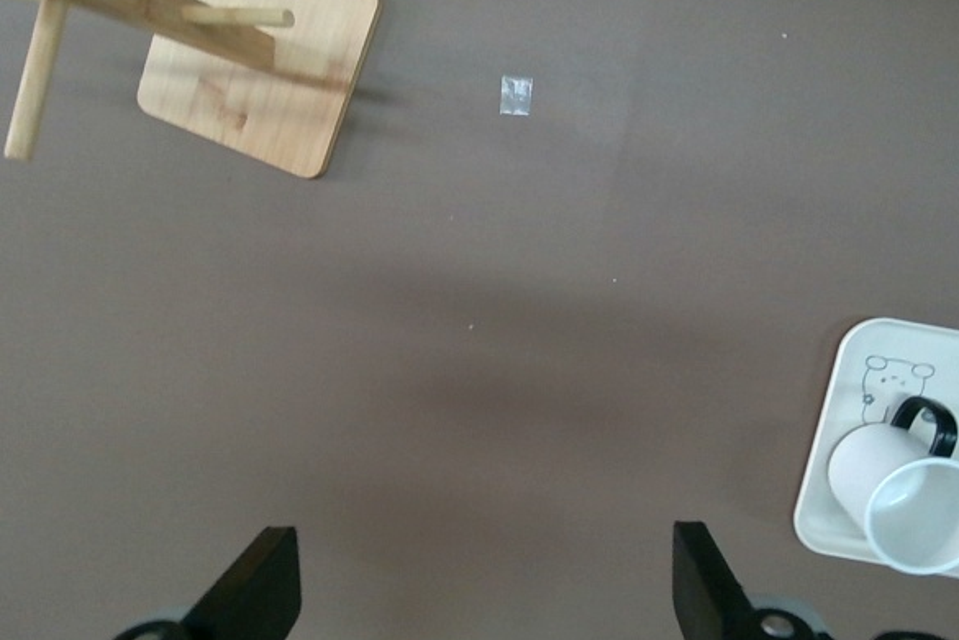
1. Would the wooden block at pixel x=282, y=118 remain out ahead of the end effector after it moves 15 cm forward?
Yes
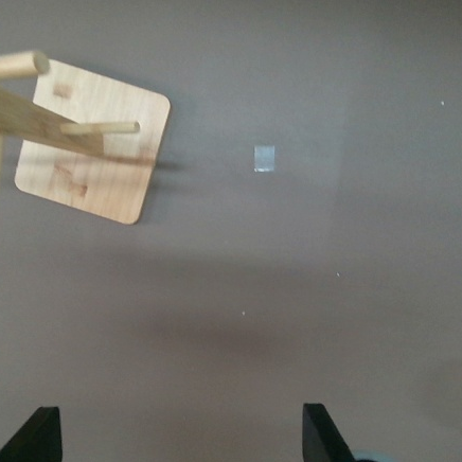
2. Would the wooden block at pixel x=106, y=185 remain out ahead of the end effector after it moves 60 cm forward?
No
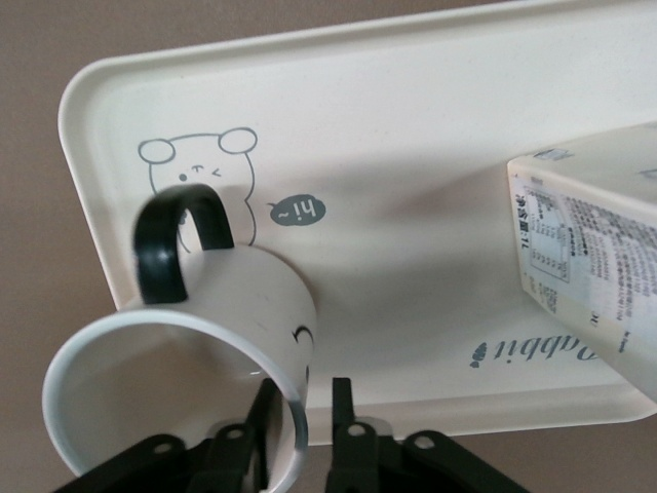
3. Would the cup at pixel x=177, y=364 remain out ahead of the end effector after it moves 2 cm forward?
Yes
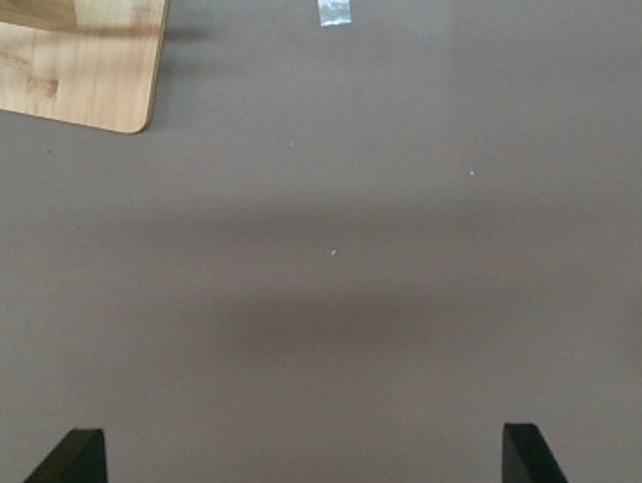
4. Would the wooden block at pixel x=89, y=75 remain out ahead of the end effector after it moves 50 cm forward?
No
